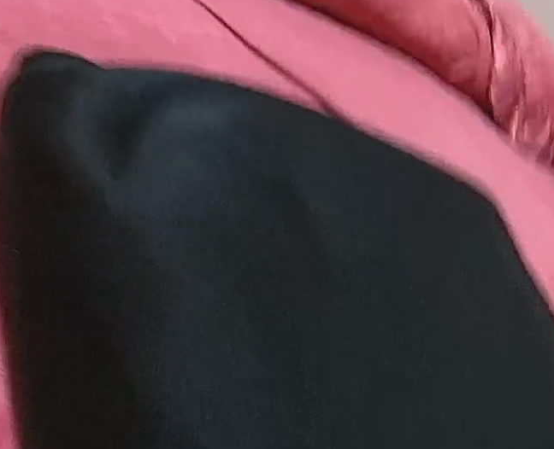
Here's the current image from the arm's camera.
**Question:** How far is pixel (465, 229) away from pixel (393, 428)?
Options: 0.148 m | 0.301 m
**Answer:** 0.148 m

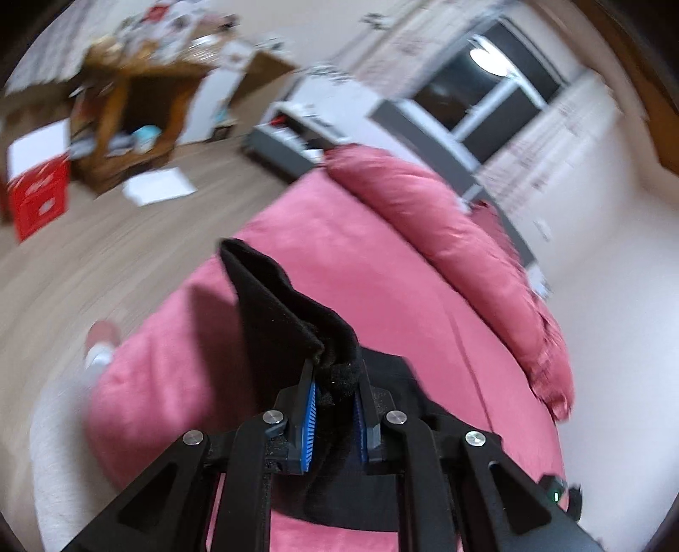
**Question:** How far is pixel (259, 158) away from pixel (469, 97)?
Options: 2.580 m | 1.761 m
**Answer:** 1.761 m

